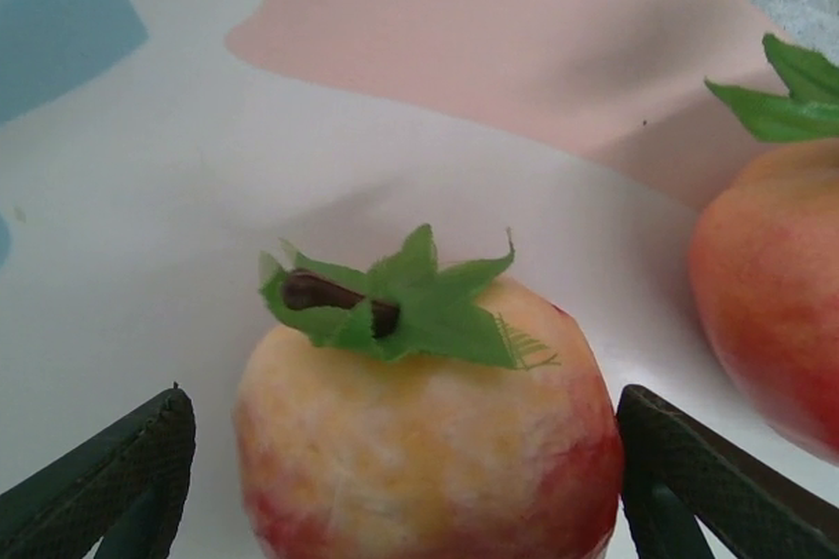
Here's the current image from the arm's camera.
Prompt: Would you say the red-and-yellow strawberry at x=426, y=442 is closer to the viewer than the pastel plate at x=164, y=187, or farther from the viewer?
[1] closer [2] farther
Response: 1

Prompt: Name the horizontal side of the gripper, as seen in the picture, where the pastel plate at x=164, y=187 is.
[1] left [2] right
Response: 1

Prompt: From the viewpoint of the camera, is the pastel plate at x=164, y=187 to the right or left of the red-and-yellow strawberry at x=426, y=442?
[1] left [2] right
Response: 1

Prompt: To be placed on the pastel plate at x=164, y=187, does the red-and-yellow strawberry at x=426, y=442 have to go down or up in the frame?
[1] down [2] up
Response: 2

